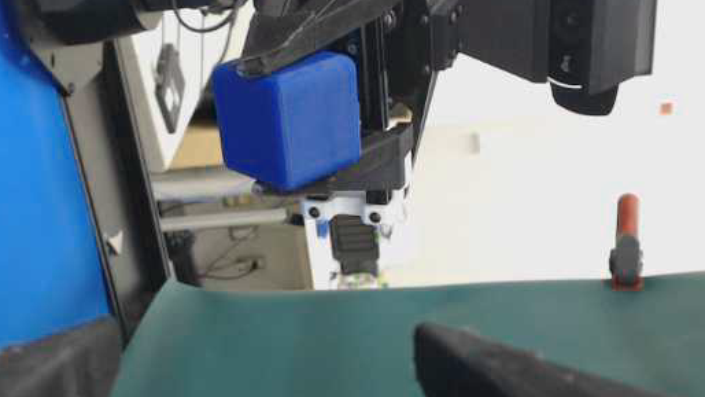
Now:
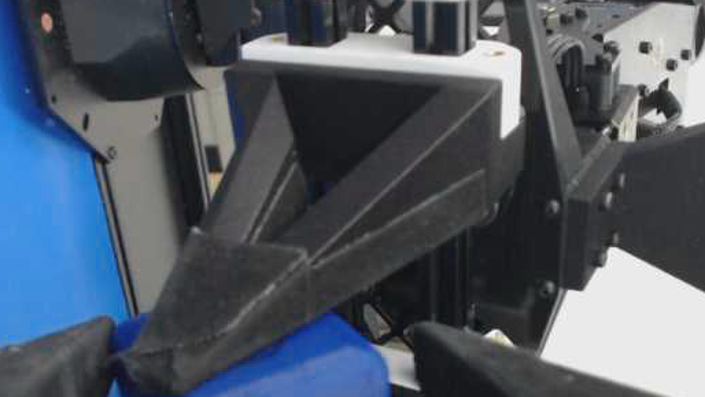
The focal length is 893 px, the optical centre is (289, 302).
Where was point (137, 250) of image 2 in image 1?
[92, 174]
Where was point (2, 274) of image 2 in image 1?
[3, 178]
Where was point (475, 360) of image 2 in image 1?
on the gripper
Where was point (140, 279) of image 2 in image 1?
[96, 198]
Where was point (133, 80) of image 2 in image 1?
[90, 24]
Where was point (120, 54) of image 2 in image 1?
[79, 3]
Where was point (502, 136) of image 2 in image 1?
out of view
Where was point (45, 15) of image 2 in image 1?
out of view
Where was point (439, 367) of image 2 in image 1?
on the gripper
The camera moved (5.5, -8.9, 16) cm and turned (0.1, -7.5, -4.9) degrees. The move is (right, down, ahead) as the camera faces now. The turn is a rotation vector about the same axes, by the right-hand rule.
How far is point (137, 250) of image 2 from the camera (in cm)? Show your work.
Match in image 1: (92, 174)
Lens distortion: small
Without the rotation = (92, 174) rotated by (-0.1, 7.5, 4.9) degrees = (223, 167)
Disparity in x = 223 - 137 = 86 px
Pixels from centre = 223 - 289 = -66 px
Depth = (focal length * move right - pixels from centre * move ahead) / disparity = (893 * 5.5 - (-66) * 16) / 86 = (4911.5 - (-1056)) / 86 = 5967.5 / 86 = 69.4 cm
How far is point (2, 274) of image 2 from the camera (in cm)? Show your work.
Match in image 1: (3, 178)
Lens distortion: small
Without the rotation = (3, 178) rotated by (-0.1, 7.5, 4.9) degrees = (138, 165)
Disparity in x = 138 - 2 = 136 px
Pixels from centre = 138 - 289 = -151 px
Depth = (focal length * move right - pixels from centre * move ahead) / disparity = (893 * 5.5 - (-151) * 16) / 136 = (4911.5 - (-2416)) / 136 = 7327.5 / 136 = 53.9 cm
